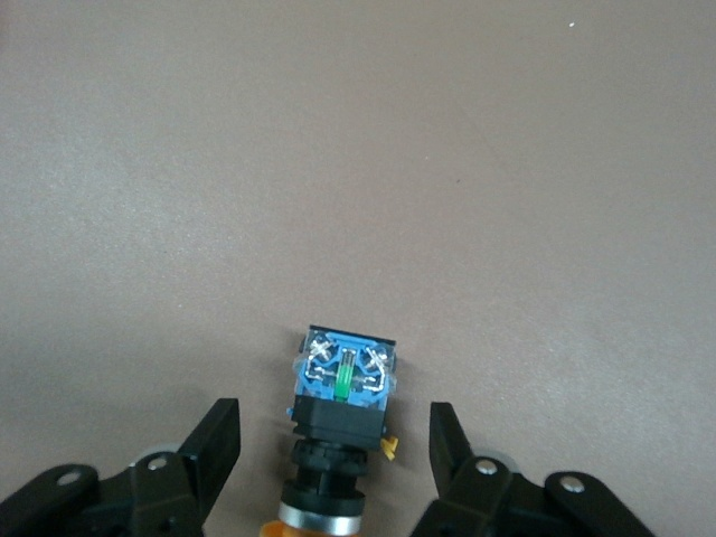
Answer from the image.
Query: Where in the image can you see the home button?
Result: not in the image
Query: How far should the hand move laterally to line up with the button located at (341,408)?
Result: 0.4 cm right
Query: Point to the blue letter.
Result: blue letter not found
